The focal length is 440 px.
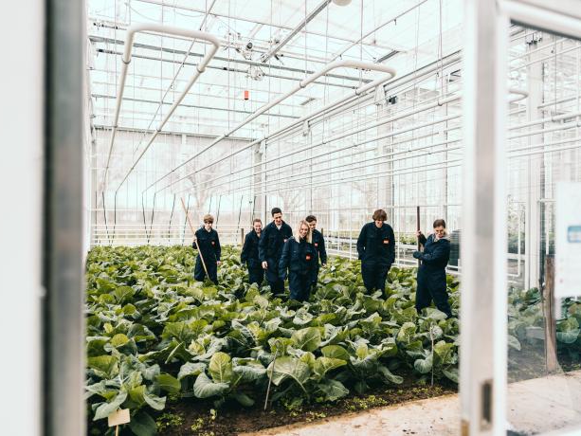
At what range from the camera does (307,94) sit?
1536cm

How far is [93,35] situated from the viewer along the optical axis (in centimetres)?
1080

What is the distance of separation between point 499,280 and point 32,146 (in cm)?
146

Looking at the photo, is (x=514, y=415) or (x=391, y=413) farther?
(x=391, y=413)

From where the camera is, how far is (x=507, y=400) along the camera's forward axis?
1.68 metres

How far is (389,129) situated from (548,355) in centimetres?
1173

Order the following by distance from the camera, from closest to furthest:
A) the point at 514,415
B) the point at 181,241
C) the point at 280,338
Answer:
the point at 514,415 < the point at 280,338 < the point at 181,241

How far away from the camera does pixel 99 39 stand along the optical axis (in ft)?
37.9

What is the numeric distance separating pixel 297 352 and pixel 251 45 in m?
7.93

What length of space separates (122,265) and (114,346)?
22.2 ft

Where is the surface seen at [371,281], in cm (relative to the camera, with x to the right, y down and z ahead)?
(138, 108, 753)

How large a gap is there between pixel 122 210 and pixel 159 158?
3.23m

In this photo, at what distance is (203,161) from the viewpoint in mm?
23162

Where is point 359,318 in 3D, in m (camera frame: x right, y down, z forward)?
(0.91, 1.33, 5.78)

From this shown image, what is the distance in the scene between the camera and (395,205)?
40.9 feet

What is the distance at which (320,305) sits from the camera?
643 centimetres

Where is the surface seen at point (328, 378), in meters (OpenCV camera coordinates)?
(0.34, 1.44, 3.94)

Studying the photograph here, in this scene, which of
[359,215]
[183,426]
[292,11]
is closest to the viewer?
[183,426]

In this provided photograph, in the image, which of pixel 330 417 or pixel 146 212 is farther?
pixel 146 212

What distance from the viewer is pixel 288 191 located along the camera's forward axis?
20.3 meters

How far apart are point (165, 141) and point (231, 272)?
1452 centimetres

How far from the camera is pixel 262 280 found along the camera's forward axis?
8599mm

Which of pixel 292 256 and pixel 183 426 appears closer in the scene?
pixel 183 426
